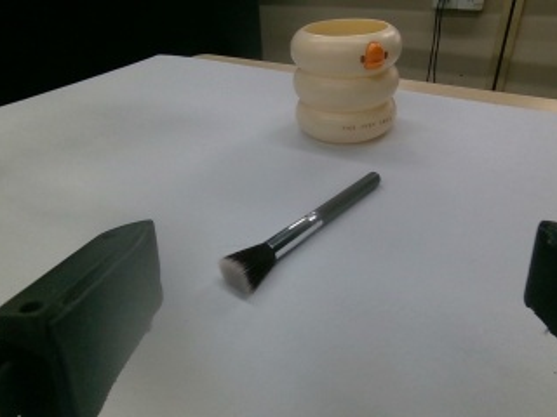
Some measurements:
1. What distance separates the spot at pixel (234, 103) from the spot at pixel (169, 35)? (in centimeters) Answer in JSON.
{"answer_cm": 88.5}
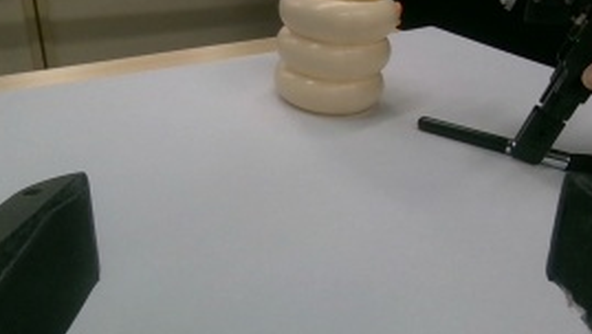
2. What distance separates the spot at pixel (522, 291) from the spot at pixel (111, 284)? (in centimeters) Answer in JSON.
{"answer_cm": 21.7}
